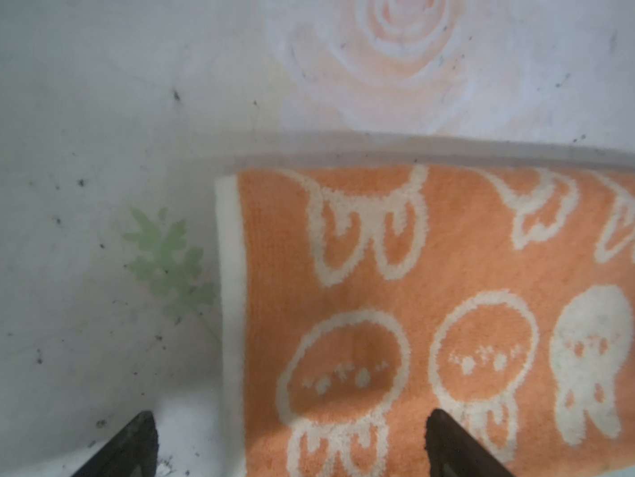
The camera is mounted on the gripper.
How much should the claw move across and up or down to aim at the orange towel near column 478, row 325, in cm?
right by 6.8, up by 1.9
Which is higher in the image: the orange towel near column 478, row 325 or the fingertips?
the orange towel near column 478, row 325
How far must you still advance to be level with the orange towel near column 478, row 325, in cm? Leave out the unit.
2.5
